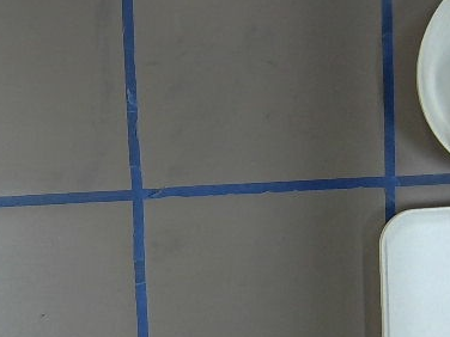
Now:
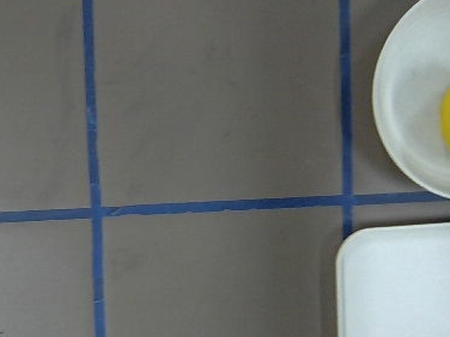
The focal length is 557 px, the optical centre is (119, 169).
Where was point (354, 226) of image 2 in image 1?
[398, 207]
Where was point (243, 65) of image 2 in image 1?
[285, 45]
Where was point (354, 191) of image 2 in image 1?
[397, 173]
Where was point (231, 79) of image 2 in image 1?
[272, 59]
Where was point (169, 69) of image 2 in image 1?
[210, 50]
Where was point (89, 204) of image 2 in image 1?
[129, 187]
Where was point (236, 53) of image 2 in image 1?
[277, 33]
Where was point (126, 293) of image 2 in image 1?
[166, 275]
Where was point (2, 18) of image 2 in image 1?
out of view
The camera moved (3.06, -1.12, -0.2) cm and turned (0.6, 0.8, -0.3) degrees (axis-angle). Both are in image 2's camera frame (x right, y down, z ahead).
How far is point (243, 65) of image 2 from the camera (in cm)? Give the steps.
Same point in image 1: (285, 45)
Lens distortion: small
Corrected for the turn = (285, 45) rotated by (-0.6, -0.8, 0.3) degrees = (277, 52)
Disparity in x = 277 − 243 = 34 px
Pixels from centre = 277 − 119 = 158 px
Depth = (focal length × move right − pixels from centre × move ahead) / disparity = (557 × 3.06 − 158 × (-0.2)) / 34 = (1704.42 − (-31.6)) / 34 = 1736.02 / 34 = 51.1 cm
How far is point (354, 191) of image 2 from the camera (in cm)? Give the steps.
Same point in image 1: (397, 173)
Lens distortion: small
Corrected for the turn = (397, 173) rotated by (-0.6, -0.8, 0.3) degrees = (387, 180)
Disparity in x = 387 − 354 = 33 px
Pixels from centre = 387 − 119 = 268 px
Depth = (focal length × move right − pixels from centre × move ahead) / disparity = (557 × 3.06 − 268 × (-0.2)) / 33 = (1704.42 − (-53.6)) / 33 = 1758.02 / 33 = 53.3 cm
